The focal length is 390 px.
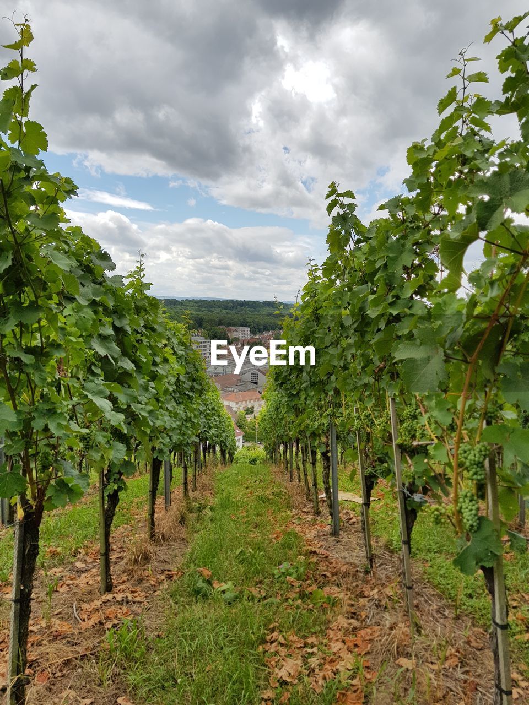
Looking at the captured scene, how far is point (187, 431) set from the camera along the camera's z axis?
25.2ft

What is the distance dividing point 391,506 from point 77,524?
5375mm

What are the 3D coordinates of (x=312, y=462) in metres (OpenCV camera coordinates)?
(0.96, 2.18, 7.70)

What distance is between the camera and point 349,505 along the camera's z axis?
7.70 meters

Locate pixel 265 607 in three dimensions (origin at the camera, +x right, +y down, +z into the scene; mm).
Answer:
(13, 2486, 3791)

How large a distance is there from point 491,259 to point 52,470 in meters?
2.57

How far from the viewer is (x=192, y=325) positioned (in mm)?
10102

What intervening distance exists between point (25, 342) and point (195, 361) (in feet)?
22.0

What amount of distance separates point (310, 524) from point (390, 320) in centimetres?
502

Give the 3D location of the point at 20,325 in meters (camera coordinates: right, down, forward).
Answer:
(-1.39, -0.16, 2.22)

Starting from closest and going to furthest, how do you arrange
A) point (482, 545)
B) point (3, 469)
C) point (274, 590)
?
1. point (482, 545)
2. point (3, 469)
3. point (274, 590)

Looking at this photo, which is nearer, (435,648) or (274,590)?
(435,648)

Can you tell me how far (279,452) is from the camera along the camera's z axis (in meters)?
19.1

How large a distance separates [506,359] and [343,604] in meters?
3.20

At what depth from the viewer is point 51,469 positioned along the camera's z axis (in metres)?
2.47

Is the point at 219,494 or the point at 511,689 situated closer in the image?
the point at 511,689

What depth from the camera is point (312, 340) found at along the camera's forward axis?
19.9ft

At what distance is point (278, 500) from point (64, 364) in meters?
6.70

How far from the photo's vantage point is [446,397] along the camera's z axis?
191 centimetres

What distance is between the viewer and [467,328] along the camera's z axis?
1.55 metres

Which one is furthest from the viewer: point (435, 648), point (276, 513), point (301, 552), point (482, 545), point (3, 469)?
point (276, 513)

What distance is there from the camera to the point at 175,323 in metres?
8.22

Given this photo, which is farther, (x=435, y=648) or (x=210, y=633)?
(x=210, y=633)
